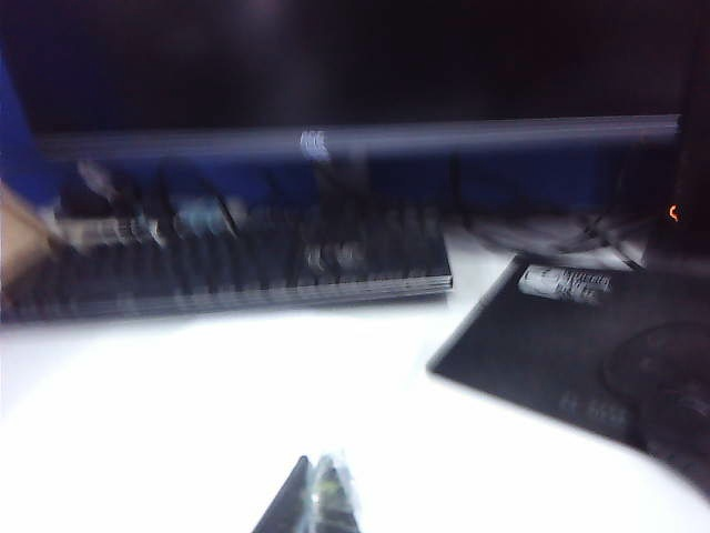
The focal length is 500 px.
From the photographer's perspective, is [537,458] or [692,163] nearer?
[537,458]

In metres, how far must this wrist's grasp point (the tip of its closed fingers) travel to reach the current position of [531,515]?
0.223

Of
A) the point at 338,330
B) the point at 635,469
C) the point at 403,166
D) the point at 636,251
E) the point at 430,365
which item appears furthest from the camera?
the point at 403,166

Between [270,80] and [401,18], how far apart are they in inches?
4.98

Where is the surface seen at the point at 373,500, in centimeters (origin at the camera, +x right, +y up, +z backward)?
(0.7, -13.2, -28.5)

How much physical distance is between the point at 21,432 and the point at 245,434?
0.527 ft

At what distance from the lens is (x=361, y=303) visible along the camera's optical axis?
0.468 m

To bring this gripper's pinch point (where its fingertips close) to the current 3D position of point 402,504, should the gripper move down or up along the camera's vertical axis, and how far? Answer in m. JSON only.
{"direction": "down", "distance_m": 0.096}

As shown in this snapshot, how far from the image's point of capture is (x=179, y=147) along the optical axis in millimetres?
503

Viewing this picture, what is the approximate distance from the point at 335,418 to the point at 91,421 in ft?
0.567

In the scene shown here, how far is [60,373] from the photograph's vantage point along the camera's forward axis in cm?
40.8

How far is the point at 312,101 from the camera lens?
45.5 centimetres

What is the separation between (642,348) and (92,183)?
589mm

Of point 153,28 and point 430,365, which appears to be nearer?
point 430,365

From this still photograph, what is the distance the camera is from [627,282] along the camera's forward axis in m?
0.452

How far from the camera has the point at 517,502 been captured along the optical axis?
0.912ft

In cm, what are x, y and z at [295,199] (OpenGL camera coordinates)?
(-8.3, 8.3, -63.9)

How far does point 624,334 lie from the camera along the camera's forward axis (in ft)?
1.279

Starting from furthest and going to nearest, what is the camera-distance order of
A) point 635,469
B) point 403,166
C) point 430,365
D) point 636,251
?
point 403,166, point 636,251, point 430,365, point 635,469

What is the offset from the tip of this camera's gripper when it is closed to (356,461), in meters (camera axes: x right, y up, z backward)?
(0.006, -0.083, -0.214)

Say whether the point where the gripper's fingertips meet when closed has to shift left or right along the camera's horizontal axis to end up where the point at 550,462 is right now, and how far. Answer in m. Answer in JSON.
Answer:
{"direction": "right", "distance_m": 0.121}

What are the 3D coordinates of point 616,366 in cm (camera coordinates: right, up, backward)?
(18.2, -7.3, -36.1)

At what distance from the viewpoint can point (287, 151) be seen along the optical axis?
0.483 meters

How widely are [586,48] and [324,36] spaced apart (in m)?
0.209

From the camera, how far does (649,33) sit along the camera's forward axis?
38.3 cm

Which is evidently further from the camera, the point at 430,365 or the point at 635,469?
the point at 430,365

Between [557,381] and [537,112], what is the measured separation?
0.222 metres
